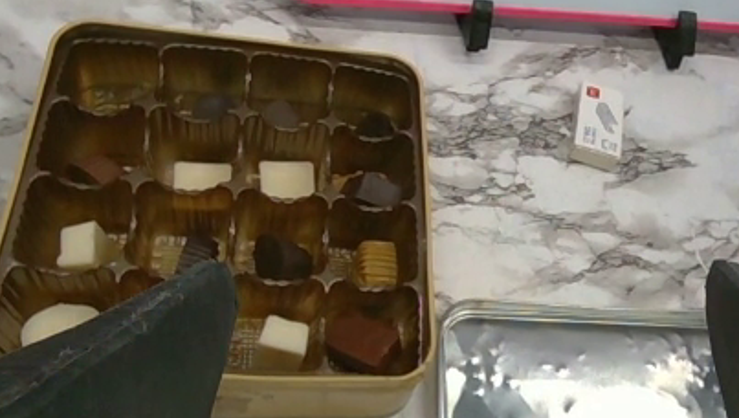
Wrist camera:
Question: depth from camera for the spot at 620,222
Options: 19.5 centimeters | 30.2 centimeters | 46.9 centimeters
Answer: 46.9 centimeters

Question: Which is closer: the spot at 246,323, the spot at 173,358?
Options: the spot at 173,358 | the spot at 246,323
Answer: the spot at 173,358

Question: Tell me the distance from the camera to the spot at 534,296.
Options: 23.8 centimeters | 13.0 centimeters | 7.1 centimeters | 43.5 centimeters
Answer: 43.5 centimeters

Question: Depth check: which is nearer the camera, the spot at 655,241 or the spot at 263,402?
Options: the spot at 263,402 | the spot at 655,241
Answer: the spot at 263,402

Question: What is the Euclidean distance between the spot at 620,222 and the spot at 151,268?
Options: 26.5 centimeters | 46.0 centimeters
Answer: 26.5 centimeters

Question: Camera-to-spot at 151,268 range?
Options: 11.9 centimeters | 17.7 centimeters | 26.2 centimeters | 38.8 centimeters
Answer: 38.8 centimeters

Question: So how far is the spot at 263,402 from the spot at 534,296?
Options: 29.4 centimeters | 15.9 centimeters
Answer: 15.9 centimeters

